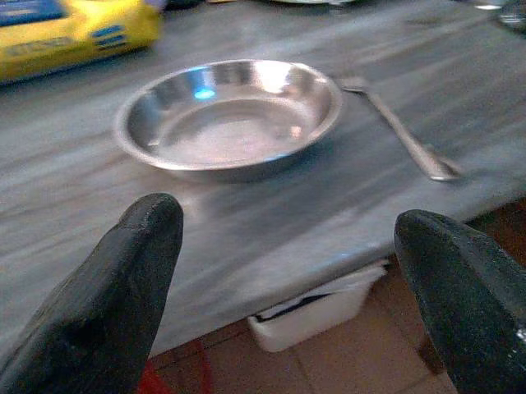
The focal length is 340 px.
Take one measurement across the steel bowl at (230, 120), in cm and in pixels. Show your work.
True span ≈ 15.2 cm
Edges: (115, 120), (336, 120)
Apparent span = 336 − 115 = 221 px
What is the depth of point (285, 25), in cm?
45.1
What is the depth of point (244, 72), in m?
0.288
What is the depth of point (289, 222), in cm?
19.4
